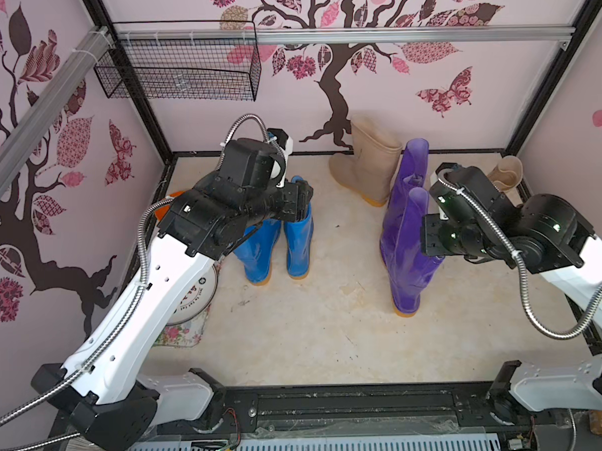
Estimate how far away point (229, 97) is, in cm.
89.8
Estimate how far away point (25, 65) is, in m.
0.68
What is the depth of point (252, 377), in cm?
79.6
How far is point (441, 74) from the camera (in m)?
1.06
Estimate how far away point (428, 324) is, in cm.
87.6
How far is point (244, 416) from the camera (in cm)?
73.9
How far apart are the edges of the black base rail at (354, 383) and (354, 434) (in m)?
0.09
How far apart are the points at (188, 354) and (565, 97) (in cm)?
118.5
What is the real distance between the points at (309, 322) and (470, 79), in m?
0.83
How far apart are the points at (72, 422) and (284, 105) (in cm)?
93.4
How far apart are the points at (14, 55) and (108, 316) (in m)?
0.57
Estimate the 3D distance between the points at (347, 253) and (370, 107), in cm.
47.6
